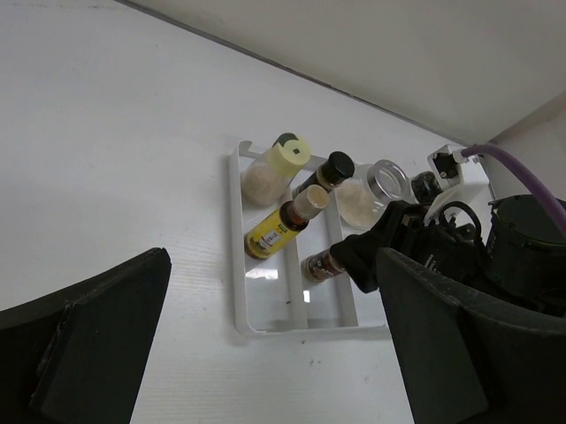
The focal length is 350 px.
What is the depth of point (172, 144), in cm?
46.6
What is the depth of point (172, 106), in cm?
49.2
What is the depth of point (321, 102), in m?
0.664
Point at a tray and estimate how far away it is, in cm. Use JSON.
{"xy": [276, 302], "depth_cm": 44.3}
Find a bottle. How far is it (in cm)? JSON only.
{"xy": [268, 238], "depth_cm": 41.1}
